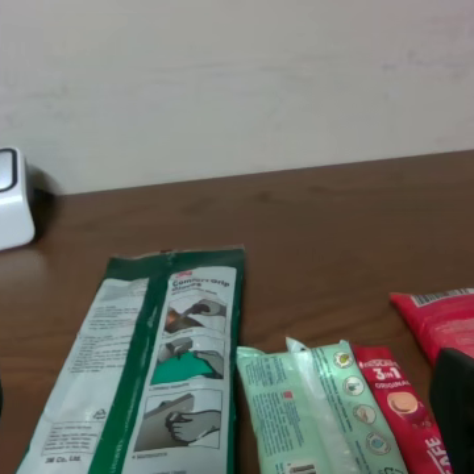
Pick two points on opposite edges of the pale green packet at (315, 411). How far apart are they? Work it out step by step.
Actual span ≈ 7.4 cm
Opposite edges: (253, 426), (373, 399)
Span in pixels = √((373 - 253)² + (426 - 399)²) = 123 px
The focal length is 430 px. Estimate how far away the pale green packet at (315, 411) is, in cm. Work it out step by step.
Depth = focal length × actual span / span in pixels = 430 × 7.4 / 123 = 25.9 cm
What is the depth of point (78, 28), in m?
0.518
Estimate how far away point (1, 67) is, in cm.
53.5
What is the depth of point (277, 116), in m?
0.588
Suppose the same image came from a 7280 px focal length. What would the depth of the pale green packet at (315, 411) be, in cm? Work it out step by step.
Depth = focal length × actual span / span in pixels = 7280 × 7.4 / 123 = 438.0 cm
